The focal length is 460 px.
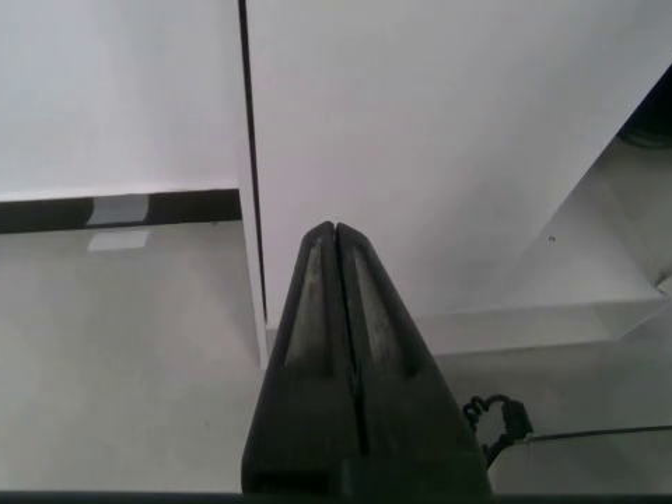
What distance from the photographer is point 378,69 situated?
0.23 meters

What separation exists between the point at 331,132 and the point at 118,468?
399 millimetres

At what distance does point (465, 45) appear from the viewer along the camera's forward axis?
0.22 m

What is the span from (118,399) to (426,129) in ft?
1.38

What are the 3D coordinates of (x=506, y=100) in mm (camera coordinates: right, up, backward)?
(90, 81, -252)

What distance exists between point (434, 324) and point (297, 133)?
0.37 metres

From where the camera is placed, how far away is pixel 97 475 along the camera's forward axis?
43.0cm

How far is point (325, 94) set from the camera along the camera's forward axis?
0.764ft

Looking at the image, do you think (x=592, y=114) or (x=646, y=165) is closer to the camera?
(x=592, y=114)

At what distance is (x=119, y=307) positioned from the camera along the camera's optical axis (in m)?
0.53

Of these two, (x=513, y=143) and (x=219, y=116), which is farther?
(x=219, y=116)

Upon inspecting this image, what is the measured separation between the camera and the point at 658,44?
0.774 feet

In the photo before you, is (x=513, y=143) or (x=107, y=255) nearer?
(x=513, y=143)

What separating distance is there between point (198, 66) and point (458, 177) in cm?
30.5

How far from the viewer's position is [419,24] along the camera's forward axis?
210mm

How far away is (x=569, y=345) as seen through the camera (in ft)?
1.90

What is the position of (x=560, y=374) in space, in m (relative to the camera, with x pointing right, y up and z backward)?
(0.263, -0.144, -0.556)

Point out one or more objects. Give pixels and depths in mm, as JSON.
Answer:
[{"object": "pale floor", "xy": [34, 364], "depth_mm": 477}]
